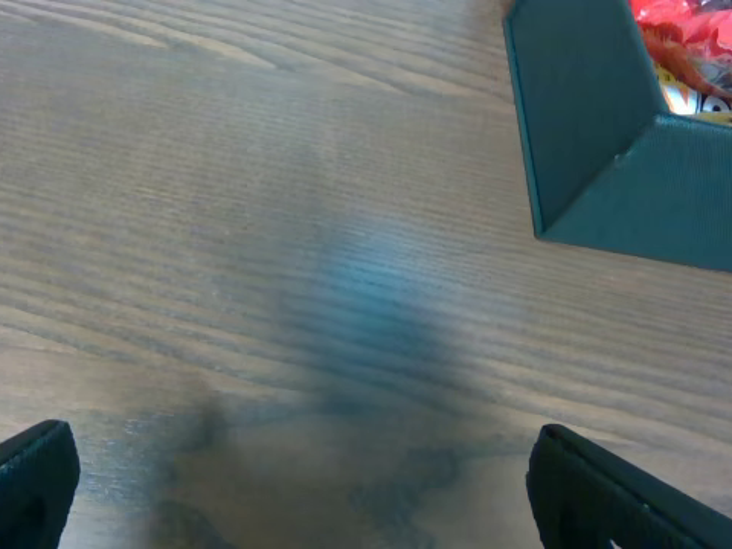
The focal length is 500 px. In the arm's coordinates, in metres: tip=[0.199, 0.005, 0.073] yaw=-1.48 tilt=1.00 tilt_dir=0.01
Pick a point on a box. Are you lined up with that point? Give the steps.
Box: pixel (656, 183)
Spot straight below the gripper: (263, 502)
Gap right in the picture ≈ 0.147 m
Gap up in the picture ≈ 0.113 m
Picture right, in the arm's axes = (cos(yaw), sin(yaw)) = (cos(-1.48), sin(-1.48)) = (0.091, -0.996)
Picture up, in the arm's axes = (-sin(yaw), cos(yaw)) = (0.996, 0.091)
Move = gap right × picture right + gap up × picture up = 0.147 × (0.091, -0.996) + 0.113 × (0.996, 0.091) = (0.126, -0.136) m
Goal = tip + move = (0.199, 0.005) + (0.126, -0.136) = (0.325, -0.131) m
Length of the move = √(0.126² + (-0.136)²) = 0.185 m
Lined up (within 0.02 m)? 0.185 ≥ 0.02, so no
